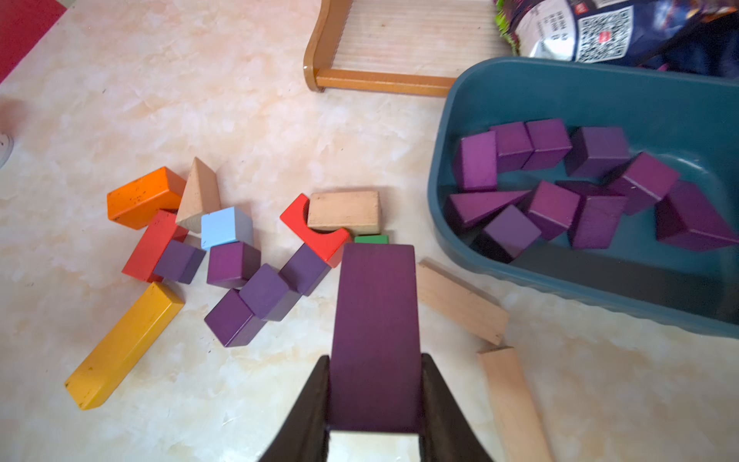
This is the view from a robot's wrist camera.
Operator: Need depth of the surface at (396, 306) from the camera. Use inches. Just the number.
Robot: 3.6
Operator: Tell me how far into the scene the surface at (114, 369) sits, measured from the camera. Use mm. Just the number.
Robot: 204
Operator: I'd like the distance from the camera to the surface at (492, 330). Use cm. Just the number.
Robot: 18.9
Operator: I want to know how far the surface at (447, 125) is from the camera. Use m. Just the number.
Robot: 0.191
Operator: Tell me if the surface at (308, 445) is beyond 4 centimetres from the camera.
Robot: Yes
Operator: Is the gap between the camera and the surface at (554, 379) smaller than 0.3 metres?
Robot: Yes
